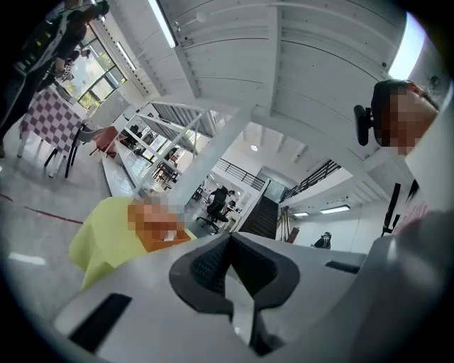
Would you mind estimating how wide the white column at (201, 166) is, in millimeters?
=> Looks like 281 millimeters.
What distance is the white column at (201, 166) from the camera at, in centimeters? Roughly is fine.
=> Roughly 154 centimeters.
